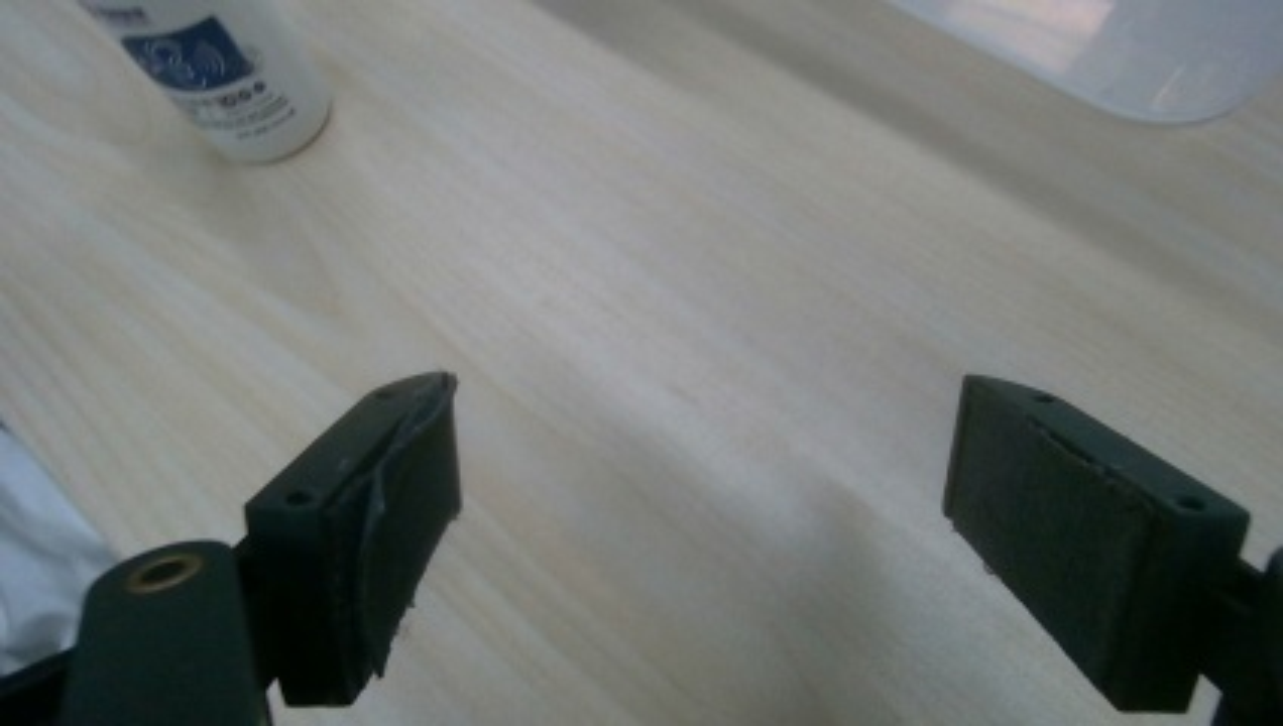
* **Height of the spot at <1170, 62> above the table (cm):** 0.0
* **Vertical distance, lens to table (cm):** 12.9
